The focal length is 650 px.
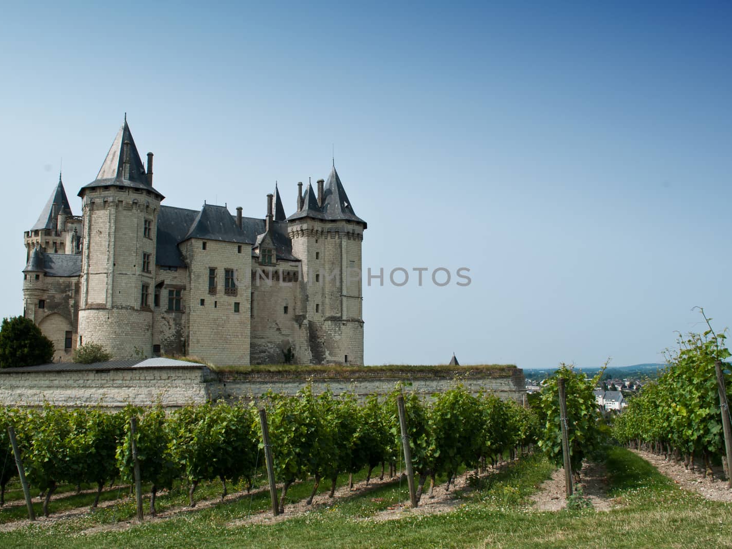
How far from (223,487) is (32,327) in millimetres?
18220

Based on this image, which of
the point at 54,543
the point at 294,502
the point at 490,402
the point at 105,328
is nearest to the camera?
the point at 54,543

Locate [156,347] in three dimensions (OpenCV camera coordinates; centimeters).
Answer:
(-1167, 406, 3619)

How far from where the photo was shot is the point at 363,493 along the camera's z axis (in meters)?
15.7

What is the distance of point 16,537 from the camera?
488 inches

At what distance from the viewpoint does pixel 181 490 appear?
59.4 feet

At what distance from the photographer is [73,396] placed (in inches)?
1082

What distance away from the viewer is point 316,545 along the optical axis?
9.62 meters

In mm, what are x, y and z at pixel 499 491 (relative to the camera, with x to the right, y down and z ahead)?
(2760, 4502, 13641)

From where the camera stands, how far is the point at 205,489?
59.7ft

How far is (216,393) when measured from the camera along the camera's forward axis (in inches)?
1111

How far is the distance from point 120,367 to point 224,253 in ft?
42.1

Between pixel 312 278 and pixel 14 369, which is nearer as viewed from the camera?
pixel 14 369

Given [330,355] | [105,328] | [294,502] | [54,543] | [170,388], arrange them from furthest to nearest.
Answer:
[330,355] → [105,328] → [170,388] → [294,502] → [54,543]

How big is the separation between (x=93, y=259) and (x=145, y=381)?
9.76 metres

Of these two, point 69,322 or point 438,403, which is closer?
point 438,403

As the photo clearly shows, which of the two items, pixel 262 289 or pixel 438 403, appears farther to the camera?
pixel 262 289

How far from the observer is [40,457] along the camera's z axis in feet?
52.2

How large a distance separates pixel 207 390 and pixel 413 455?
1486cm

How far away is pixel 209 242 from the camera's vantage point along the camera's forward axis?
38.6 metres

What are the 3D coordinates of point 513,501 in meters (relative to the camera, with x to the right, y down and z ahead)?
(2.76, 4.26, 12.31)

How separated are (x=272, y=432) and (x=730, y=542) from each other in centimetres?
950

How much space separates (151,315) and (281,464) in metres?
23.2
